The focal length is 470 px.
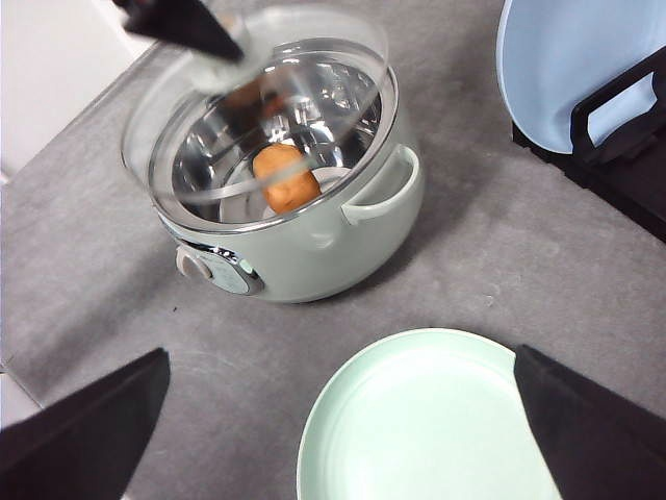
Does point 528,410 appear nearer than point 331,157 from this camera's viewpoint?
Yes

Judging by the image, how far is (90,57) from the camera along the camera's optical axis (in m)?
1.413

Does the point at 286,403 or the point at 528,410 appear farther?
the point at 286,403

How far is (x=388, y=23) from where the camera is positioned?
694 millimetres

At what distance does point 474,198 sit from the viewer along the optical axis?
18.62 inches

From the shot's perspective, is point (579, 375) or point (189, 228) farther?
point (189, 228)

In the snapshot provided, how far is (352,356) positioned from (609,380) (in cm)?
20.0

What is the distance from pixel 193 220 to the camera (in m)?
0.390

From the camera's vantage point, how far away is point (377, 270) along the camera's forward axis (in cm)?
46.0

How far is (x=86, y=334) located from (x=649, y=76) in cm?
62.9

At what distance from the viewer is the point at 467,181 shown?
0.486m

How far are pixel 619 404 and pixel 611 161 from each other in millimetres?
416

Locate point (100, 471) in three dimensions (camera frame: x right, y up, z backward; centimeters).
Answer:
(-4.3, -4.0, -8.5)

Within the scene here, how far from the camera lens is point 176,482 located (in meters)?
0.404

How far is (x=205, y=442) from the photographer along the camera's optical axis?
41.7 cm

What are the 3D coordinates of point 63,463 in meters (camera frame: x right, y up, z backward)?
(-0.045, -0.034, -0.076)

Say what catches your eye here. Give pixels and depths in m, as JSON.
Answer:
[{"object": "potato", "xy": [292, 194], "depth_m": 0.427}, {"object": "green plate", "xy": [437, 438], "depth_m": 0.355}]

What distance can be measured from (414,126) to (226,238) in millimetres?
292
